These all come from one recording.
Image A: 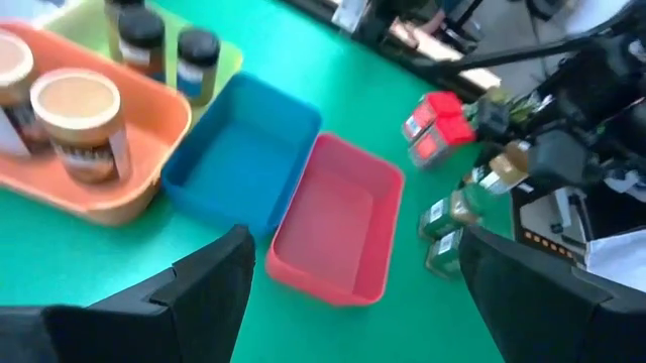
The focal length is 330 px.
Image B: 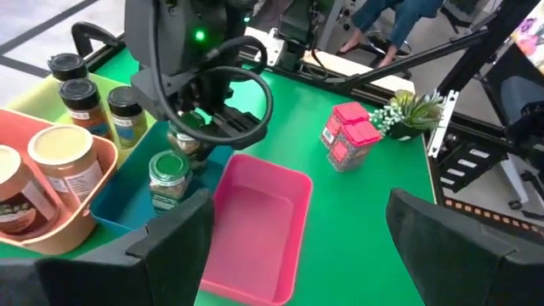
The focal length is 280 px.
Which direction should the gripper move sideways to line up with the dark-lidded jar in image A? left
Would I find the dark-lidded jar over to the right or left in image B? left
